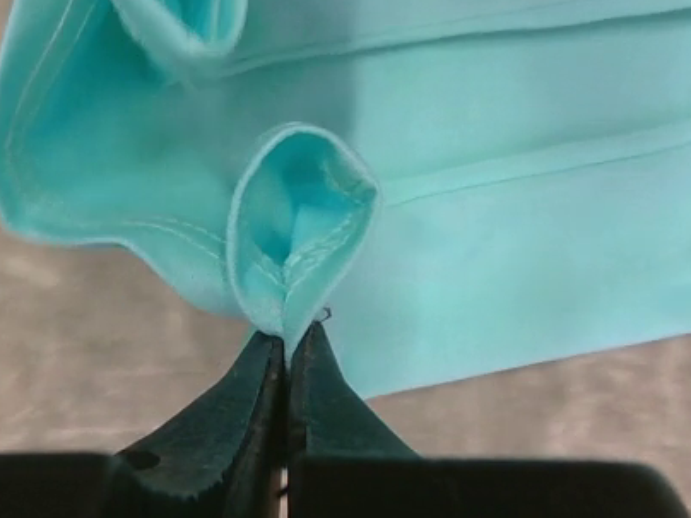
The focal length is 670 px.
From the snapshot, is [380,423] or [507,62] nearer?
[380,423]

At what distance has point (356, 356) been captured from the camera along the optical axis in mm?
258

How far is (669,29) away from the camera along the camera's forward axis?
242 mm

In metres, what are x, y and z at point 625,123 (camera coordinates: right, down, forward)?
(0.102, -0.049, 0.249)

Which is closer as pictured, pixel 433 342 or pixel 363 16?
pixel 363 16

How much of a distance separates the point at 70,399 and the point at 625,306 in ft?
0.707

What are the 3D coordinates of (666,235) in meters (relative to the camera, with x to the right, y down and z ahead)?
(0.122, -0.009, 0.260)

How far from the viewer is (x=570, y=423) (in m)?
0.274

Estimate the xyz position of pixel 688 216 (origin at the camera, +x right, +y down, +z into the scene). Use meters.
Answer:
(0.129, -0.016, 0.259)

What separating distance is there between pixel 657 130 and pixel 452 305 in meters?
0.099

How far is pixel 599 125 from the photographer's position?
0.248 meters

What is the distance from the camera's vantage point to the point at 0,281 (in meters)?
0.239

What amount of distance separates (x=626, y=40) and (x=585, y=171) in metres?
0.048

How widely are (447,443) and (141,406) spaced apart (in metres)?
0.121

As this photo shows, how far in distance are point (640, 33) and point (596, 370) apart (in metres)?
0.128

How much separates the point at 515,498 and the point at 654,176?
0.249 m

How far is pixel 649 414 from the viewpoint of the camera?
27.7 centimetres

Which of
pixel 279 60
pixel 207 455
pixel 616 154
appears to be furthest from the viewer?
pixel 616 154

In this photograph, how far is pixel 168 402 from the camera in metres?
0.255

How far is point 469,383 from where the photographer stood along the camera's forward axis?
266 millimetres

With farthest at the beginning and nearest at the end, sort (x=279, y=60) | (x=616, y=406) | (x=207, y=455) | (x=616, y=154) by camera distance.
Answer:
(x=616, y=406) > (x=616, y=154) > (x=279, y=60) > (x=207, y=455)

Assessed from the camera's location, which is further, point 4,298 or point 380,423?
point 4,298

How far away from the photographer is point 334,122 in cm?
23.7
